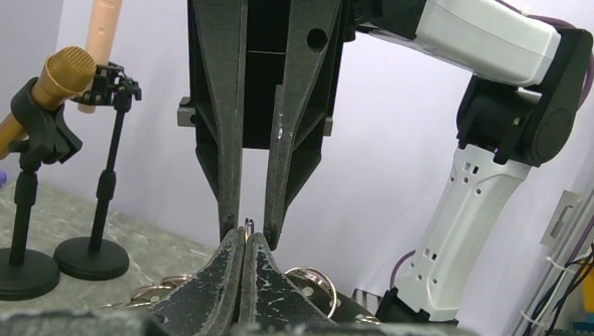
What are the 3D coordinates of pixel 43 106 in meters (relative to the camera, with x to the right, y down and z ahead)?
(-0.288, -0.071, 0.476)

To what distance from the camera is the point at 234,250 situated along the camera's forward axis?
118 mm

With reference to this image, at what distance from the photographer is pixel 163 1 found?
787 millimetres

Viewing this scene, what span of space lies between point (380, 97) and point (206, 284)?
0.705 meters

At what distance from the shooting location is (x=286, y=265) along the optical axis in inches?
33.52

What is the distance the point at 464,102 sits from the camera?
47.4 cm

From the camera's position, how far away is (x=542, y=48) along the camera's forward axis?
0.404m

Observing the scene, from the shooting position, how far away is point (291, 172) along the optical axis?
19.1 centimetres

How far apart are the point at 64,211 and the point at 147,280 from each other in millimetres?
252

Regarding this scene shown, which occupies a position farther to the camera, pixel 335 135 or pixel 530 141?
pixel 335 135

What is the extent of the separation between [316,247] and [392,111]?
28.9cm

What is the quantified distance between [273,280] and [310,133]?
12.6 cm

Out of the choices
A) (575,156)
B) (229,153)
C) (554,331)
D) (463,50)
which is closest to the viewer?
(229,153)

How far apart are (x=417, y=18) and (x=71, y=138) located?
397mm

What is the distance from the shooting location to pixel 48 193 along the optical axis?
812 mm

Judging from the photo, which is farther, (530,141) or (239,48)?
(530,141)

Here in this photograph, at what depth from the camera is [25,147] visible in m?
0.488

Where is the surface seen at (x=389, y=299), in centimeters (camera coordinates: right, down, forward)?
(11.1, 15.9, 52.8)

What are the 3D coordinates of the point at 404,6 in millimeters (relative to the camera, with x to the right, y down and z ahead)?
(69, -105, 292)

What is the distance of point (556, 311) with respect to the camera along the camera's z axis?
0.756 metres

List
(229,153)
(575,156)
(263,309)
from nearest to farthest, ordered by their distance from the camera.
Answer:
(263,309) → (229,153) → (575,156)

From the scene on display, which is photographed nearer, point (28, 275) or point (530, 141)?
point (530, 141)

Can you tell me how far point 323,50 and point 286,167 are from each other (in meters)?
0.049
